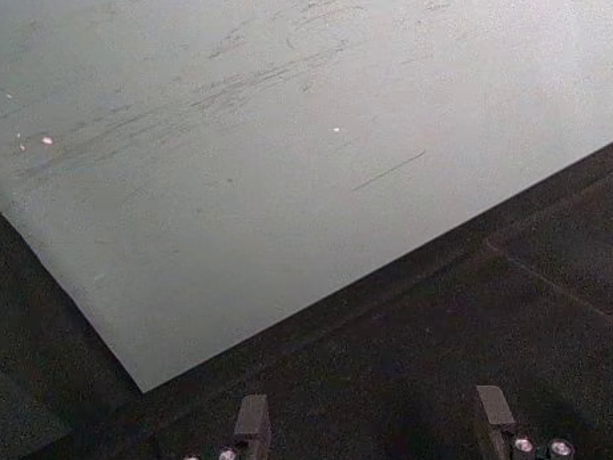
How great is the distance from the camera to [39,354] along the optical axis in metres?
0.625

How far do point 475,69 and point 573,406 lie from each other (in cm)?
56.7

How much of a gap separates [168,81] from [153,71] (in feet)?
0.065

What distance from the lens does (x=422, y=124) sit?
73.3cm

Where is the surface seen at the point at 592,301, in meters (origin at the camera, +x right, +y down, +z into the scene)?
(0.182, 0.046, 0.320)

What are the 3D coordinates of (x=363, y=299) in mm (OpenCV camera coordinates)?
(45, 54, 409)

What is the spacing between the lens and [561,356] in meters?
0.297

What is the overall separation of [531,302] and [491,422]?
202mm

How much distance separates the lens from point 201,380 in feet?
1.339

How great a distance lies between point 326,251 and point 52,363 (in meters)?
0.366

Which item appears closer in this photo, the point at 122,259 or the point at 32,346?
the point at 32,346

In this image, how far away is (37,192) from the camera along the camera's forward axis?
63.4 cm

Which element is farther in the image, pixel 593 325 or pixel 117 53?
pixel 117 53

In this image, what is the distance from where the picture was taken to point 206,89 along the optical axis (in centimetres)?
64.0

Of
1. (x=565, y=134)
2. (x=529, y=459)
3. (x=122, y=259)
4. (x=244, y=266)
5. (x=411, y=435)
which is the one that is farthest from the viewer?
(x=565, y=134)

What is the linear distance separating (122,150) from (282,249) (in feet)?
0.800

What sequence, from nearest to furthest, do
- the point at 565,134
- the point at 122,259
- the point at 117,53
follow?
the point at 117,53 < the point at 122,259 < the point at 565,134

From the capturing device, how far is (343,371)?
0.355 metres

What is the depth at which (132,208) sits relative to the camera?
668mm

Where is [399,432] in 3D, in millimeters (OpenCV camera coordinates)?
(53, 115, 300)

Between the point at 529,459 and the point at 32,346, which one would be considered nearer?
the point at 529,459

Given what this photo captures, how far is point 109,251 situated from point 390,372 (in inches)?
18.05

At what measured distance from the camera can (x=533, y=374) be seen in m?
0.295
